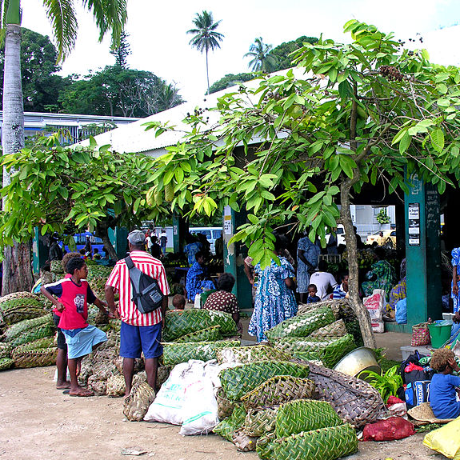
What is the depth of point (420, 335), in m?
7.773
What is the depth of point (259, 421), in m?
4.695
